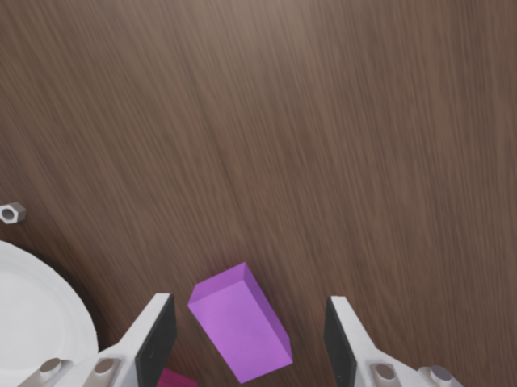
To land the fingertips on the nut @ (8, 214), translate the gripper 6.9 inches left, 0.7 inches up and 3.1 inches forward.
In the wrist camera view, aligning the jaws with the block @ (241, 323) takes a move of 0.4 inches left and 2.3 inches down.
In the wrist camera view, aligning the jaws with the spot at pixel (206, 348) takes a move of 1.6 inches left and 4.1 inches down.
For a straight-on approach to the spot at pixel (180, 169), shift the end effector 2.0 inches left and 2.0 inches up.
Relative to the end effector, the spot at pixel (418, 280) falls on the right.
Ignoring sideways offset, the block @ (241, 323) is ahead of the fingertips along the gripper's axis by 2.3 inches.
